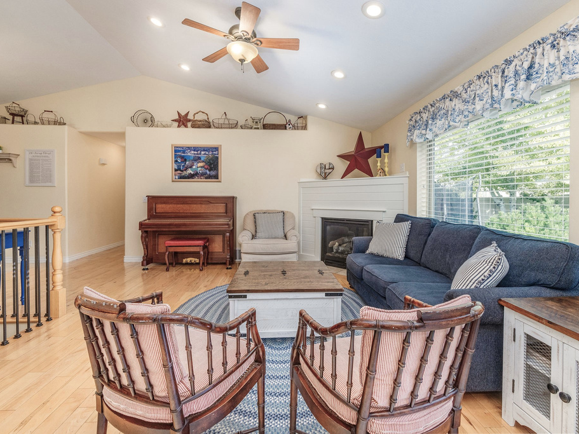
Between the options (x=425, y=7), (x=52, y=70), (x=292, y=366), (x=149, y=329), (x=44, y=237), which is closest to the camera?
(x=149, y=329)

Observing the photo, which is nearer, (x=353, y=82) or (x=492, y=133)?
(x=492, y=133)

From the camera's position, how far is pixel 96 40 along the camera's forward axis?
13.2 feet

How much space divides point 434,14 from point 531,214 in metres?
1.67

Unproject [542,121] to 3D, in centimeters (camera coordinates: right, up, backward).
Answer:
(182, 69, -201)

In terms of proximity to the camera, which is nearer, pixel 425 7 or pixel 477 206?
pixel 425 7

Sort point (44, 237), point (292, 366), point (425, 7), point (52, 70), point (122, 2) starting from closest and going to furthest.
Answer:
point (292, 366)
point (425, 7)
point (122, 2)
point (52, 70)
point (44, 237)

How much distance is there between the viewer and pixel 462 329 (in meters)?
0.85

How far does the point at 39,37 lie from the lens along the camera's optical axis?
145 inches

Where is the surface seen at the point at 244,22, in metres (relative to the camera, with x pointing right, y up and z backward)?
(-0.39, 1.67, -2.43)

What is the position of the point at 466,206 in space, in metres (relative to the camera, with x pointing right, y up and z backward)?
(1.81, 0.10, -2.85)

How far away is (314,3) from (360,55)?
2.47ft

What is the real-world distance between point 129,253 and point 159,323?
16.1 ft

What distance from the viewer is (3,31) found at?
3.46 metres

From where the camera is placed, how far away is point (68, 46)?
397cm

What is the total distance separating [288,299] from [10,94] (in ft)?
19.7

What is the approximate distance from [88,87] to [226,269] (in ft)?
13.5

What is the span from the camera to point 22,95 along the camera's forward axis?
193 inches

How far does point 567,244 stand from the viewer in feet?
5.03

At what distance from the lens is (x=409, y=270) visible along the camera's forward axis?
2.54 m

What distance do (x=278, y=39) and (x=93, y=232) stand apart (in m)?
5.26

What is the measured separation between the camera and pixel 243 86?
444cm

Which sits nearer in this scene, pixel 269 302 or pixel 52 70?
pixel 269 302
